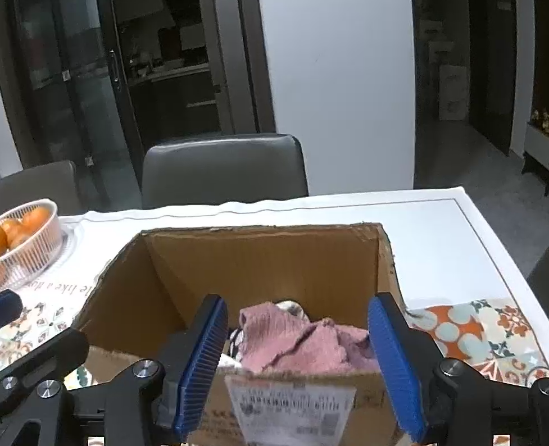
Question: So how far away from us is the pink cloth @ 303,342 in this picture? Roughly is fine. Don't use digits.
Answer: twenty-six centimetres

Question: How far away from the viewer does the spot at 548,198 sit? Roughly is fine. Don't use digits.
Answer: one hundred seventy-four centimetres

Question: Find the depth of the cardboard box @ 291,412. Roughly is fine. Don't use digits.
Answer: nineteen centimetres

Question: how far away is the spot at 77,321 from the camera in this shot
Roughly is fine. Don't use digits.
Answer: twenty-two centimetres

